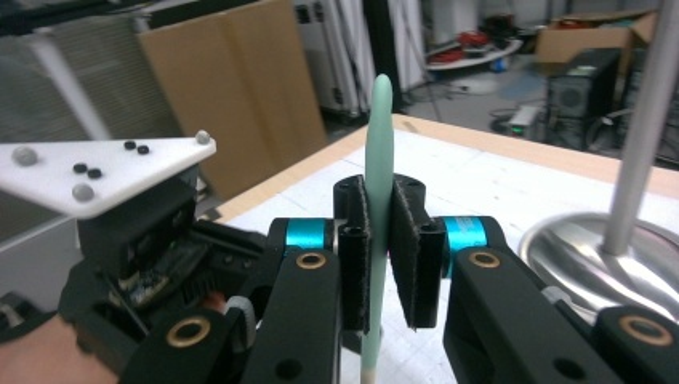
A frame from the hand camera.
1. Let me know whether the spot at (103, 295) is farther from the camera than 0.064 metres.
Yes
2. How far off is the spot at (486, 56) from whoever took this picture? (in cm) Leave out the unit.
267.7
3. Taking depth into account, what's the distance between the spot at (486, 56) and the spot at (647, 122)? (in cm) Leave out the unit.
278.7
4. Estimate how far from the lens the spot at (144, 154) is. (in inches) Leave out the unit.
5.4
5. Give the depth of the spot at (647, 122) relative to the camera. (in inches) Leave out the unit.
9.4
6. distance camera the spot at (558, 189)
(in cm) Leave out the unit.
41.9
